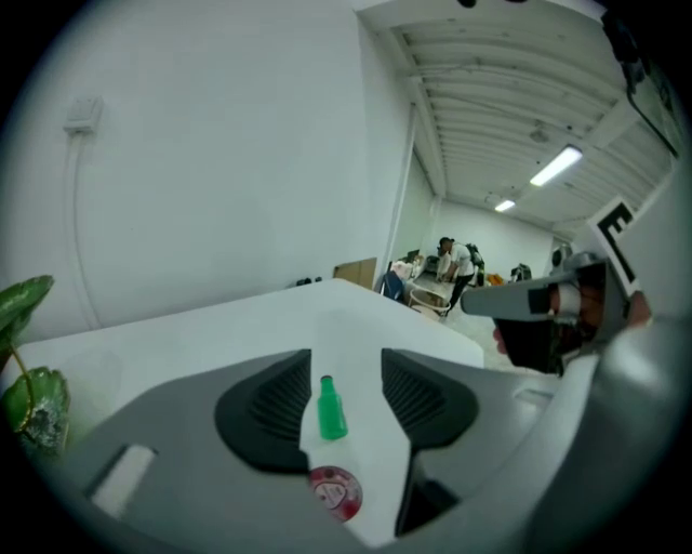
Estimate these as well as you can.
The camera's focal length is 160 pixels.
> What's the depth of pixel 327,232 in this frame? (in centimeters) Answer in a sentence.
The depth of pixel 327,232 is 86.4 cm.
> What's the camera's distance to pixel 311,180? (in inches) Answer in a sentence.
Pixel 311,180 sits 26.5 in from the camera.
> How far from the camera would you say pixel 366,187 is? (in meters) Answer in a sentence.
Pixel 366,187 has a depth from the camera of 1.055 m.
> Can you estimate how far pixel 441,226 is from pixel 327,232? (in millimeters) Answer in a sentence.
Taking depth into account, pixel 327,232 and pixel 441,226 are 5349 mm apart.
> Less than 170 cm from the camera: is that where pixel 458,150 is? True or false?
False
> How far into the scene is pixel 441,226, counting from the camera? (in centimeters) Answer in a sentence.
The z-distance from the camera to pixel 441,226 is 489.6 cm.
